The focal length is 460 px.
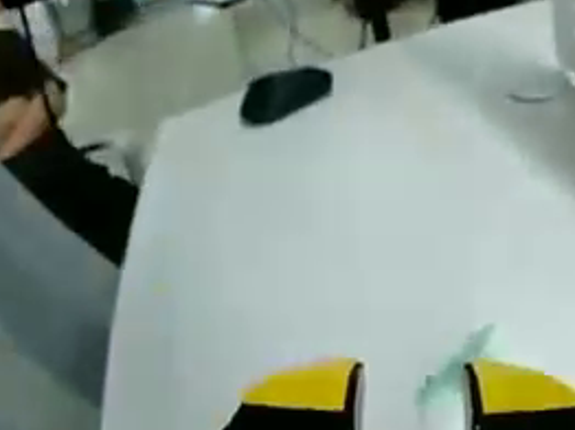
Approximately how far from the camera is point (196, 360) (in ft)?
0.802

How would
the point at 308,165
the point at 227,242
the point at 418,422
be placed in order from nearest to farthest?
1. the point at 418,422
2. the point at 227,242
3. the point at 308,165

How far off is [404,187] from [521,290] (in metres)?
0.116

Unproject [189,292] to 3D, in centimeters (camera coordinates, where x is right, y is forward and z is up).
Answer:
(-6.3, 29.0, -5.0)

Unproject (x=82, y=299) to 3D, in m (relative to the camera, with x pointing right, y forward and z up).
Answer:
(-0.145, 0.299, -0.061)

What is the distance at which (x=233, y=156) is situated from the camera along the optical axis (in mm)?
414

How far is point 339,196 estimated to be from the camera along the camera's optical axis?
1.035ft

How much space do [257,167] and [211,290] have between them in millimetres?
134

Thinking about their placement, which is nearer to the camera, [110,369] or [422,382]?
[422,382]

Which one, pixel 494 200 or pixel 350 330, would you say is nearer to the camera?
pixel 350 330

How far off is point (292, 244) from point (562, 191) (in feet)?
0.554

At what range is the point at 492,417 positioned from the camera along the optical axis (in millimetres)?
77

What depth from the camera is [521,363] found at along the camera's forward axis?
0.574ft

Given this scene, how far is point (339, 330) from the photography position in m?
0.229

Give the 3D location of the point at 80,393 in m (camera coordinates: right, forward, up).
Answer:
(-0.130, 0.248, -0.109)

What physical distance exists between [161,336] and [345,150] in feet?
0.650

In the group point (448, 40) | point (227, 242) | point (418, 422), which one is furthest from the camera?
point (448, 40)

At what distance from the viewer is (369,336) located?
8.62 inches

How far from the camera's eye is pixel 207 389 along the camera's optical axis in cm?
22.7

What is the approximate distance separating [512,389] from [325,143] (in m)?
0.309

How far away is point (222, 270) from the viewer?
29.6cm

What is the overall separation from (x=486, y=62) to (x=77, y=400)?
0.441m

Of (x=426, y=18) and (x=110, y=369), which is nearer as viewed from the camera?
(x=110, y=369)
